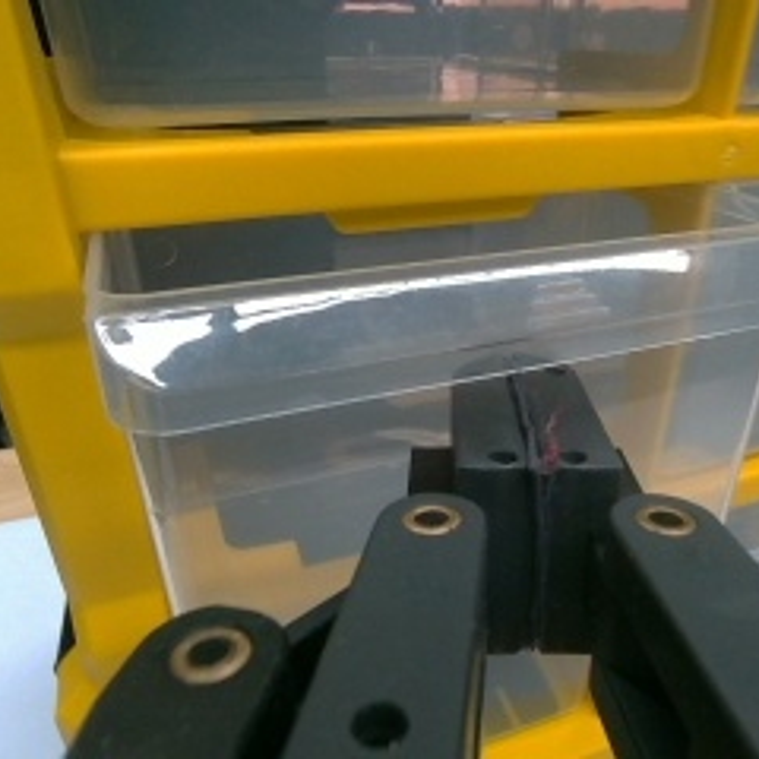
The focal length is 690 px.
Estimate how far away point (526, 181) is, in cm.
12.2
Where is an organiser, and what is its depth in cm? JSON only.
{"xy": [175, 61], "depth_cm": 10.0}
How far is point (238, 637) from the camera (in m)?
0.060
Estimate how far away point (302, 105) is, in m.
0.108
